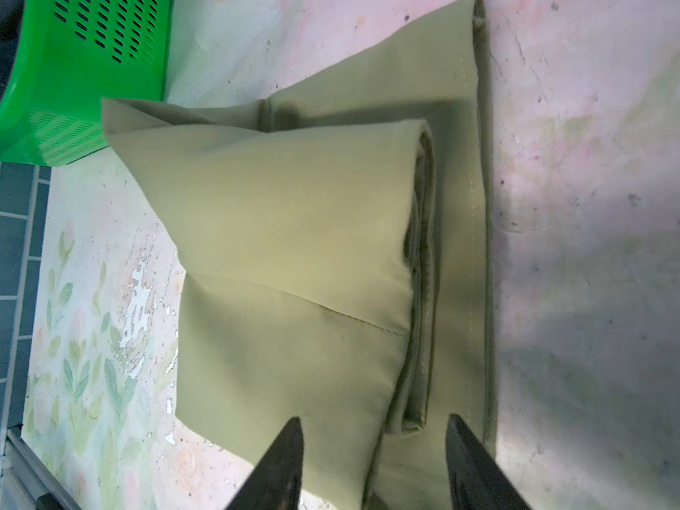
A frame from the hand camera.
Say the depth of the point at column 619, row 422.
3.7 in
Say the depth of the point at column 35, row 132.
12.8 in
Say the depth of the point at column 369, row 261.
4.8 in
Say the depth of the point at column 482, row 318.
4.8 in
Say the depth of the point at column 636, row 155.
3.9 in
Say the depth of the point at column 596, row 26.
4.4 in
